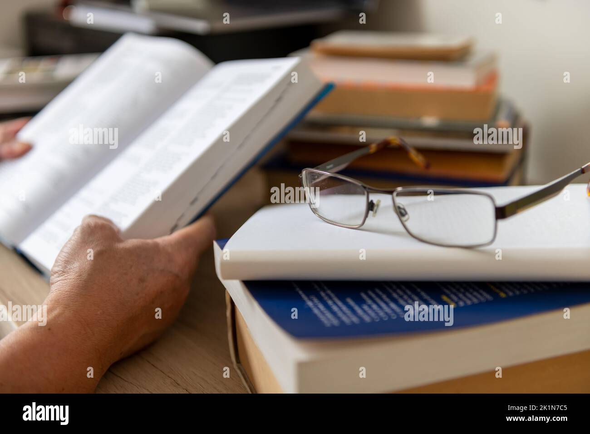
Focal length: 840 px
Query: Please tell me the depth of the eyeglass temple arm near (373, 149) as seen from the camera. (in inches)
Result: About 23.5 inches from the camera.
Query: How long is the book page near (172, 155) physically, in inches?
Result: Somewhere around 9.1 inches.
